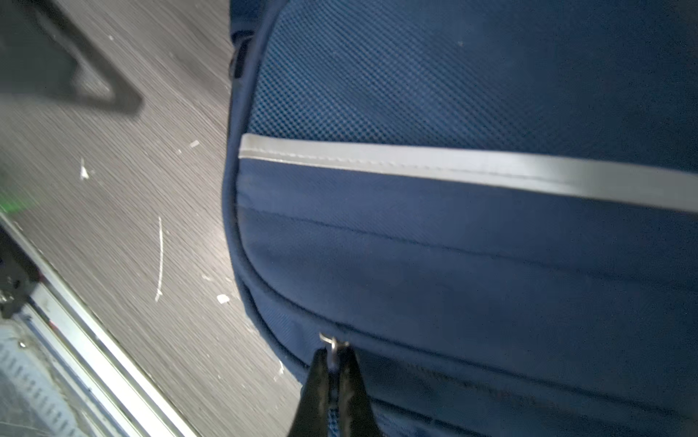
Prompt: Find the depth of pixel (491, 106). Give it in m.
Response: 0.071 m

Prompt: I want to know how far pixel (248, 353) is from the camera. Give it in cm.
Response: 23.2 cm

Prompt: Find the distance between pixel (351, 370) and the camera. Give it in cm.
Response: 7.6 cm

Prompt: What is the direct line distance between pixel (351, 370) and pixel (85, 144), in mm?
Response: 339 mm

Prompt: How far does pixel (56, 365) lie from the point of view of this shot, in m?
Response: 0.271 m

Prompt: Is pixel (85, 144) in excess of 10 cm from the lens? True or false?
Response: True

